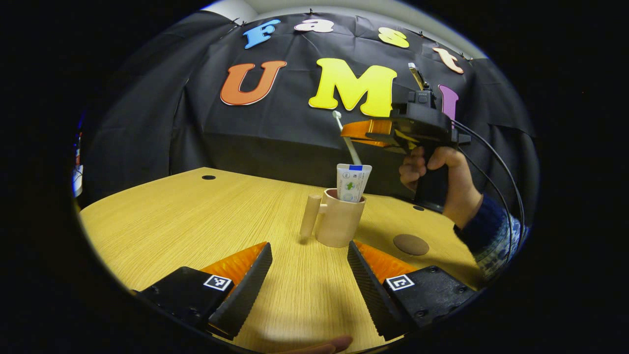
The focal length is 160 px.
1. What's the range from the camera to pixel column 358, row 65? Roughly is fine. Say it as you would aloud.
forty-four centimetres
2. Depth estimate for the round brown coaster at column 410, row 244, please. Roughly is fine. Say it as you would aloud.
twenty-five centimetres
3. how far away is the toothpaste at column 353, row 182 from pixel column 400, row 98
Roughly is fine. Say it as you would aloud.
fifty-two centimetres
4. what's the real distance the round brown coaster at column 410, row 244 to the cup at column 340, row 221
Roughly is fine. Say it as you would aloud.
nineteen centimetres
